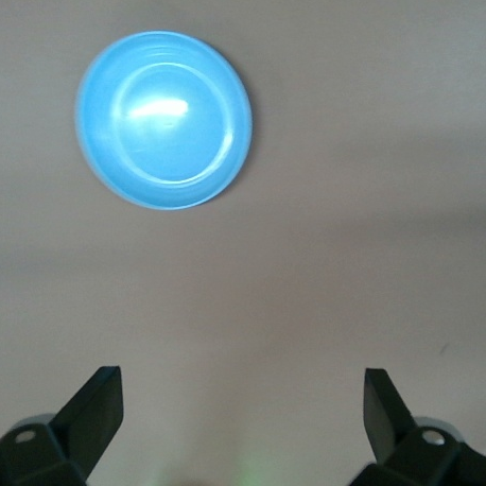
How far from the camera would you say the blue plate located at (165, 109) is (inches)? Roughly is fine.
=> 19in
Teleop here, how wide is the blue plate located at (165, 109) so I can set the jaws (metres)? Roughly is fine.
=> 0.20m
